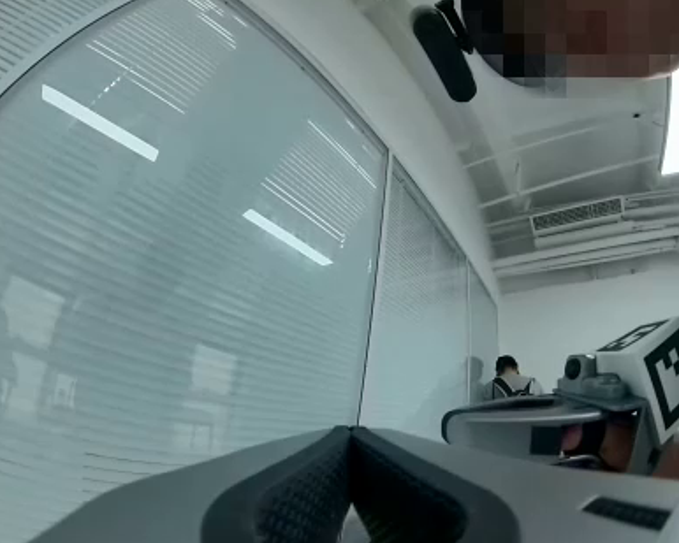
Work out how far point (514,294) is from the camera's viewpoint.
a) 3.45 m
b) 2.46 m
b) 2.46 m
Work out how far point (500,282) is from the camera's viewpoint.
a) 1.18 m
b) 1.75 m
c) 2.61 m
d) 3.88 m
c) 2.61 m
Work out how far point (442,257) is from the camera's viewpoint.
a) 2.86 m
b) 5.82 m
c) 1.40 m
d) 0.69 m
c) 1.40 m
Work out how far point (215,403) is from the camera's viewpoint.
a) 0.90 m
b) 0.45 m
b) 0.45 m
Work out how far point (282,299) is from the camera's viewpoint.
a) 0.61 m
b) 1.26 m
a) 0.61 m
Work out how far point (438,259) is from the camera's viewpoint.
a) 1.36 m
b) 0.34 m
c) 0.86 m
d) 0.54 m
a) 1.36 m
